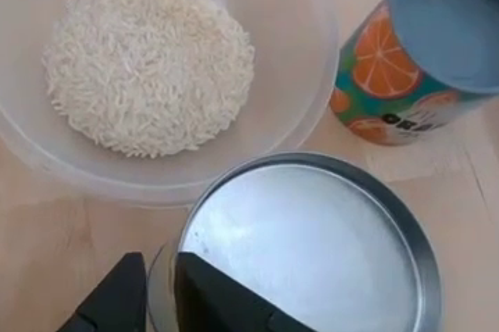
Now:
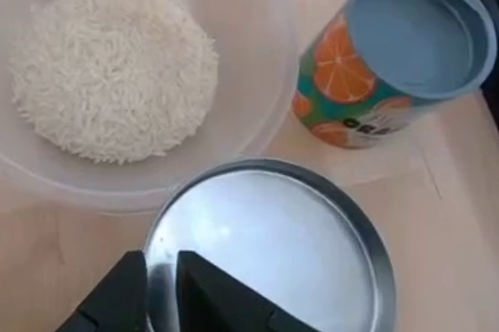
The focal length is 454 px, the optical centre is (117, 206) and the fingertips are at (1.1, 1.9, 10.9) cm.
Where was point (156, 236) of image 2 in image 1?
[191, 230]
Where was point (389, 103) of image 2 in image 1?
[433, 98]
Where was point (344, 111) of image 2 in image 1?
[383, 106]
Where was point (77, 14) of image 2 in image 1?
[111, 7]
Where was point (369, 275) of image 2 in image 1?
[417, 272]
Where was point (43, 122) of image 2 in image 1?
[77, 116]
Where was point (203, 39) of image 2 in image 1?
[238, 32]
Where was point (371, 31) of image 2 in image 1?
[417, 23]
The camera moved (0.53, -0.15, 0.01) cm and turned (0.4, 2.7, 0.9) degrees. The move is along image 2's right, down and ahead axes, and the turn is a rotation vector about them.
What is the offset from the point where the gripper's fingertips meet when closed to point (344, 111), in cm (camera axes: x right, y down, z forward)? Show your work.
Same point in image 1: (383, 106)
Lens distortion: small, but the shift is too small to rely on once the turn is undone
Depth ≈ 20.9 cm
Right of the camera = (x - centre x) * depth / focal length = (344 - 117) * 20.9 / 454 = 10.4 cm
Down from the camera = (y - centre y) * depth / focal length = (111 - 206) * 20.9 / 454 = -4.4 cm
From the fingertips = (right, down, depth) - fingertips = (10.4, -4.4, 20.9) - (1.1, 1.9, 10.9) = (9.3, -6.3, 10.0) cm
Would closing now pinch that exact spot? no
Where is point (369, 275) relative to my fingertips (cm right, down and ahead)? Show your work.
Same point in image 1: (417, 272)
Lens distortion: small
Corrected for the turn = (417, 272) rotated by (-0.4, -2.7, -0.9) degrees = (388, 269)
Parallax in x = 388 - 369 = 19 px
Pixels from centre = 388 - 117 = 271 px
Depth = (focal length * move right - pixels from centre * move ahead) / parallax = (454 * 0.53 - 271 * 0.01) / 19 = (240.62 - 2.71) / 19 = 237.91 / 19 = 12.5 cm
Right of the camera = (x - centre x) * depth / focal length = (369 - 117) * 12.5 / 454 = 6.9 cm
Down from the camera = (y - centre y) * depth / focal length = (275 - 206) * 12.5 / 454 = 1.9 cm
From the fingertips = (right, down, depth) - fingertips = (6.9, 1.9, 12.5) - (1.1, 1.9, 10.9) = (5.8, 0.0, 1.6) cm
Would closing now pinch that exact spot? no
